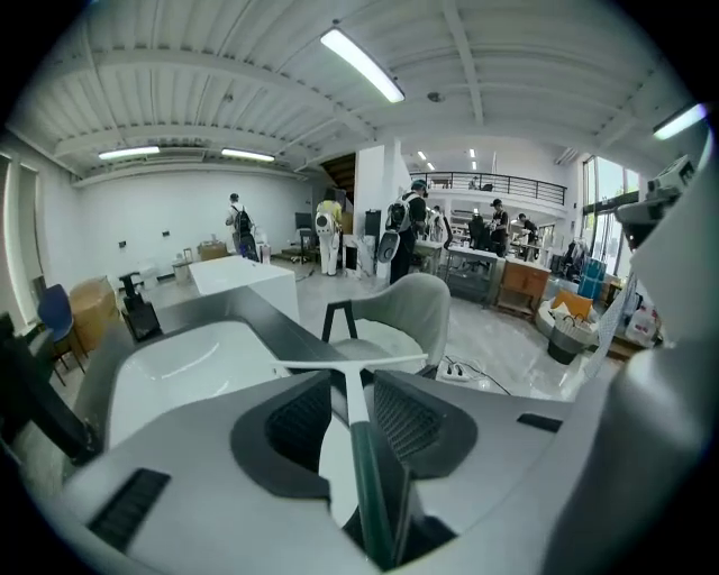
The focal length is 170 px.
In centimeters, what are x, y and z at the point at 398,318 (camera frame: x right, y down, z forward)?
(18.8, 14.5, 77.2)

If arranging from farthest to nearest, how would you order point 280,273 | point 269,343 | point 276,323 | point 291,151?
point 291,151
point 280,273
point 276,323
point 269,343

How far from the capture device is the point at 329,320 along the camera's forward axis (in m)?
0.779

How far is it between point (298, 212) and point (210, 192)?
279.7 centimetres

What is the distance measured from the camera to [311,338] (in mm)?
309

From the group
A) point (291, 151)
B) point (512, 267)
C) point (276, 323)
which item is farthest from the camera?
point (291, 151)

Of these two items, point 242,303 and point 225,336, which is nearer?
point 225,336

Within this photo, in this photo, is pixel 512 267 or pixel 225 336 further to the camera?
pixel 512 267

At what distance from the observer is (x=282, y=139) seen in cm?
297.0

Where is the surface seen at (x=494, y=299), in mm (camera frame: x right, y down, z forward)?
(2309, 200, 2408)

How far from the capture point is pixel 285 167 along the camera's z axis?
4.318 m

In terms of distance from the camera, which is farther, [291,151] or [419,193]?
[291,151]

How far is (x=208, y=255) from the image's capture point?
3.263 meters

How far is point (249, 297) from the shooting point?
47.0 cm

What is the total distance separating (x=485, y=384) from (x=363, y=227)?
374.7 centimetres

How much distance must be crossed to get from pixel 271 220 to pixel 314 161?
220.7 cm

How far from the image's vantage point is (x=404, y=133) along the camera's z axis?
7.849ft

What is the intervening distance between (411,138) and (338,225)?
7.116ft

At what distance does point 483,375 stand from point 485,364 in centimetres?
17.5

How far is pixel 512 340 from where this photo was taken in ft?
4.996

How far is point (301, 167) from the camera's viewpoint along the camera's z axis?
13.739ft

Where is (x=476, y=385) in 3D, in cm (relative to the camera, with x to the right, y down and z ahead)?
(91.4, 75.8, 104.0)

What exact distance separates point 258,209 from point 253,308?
5.327m
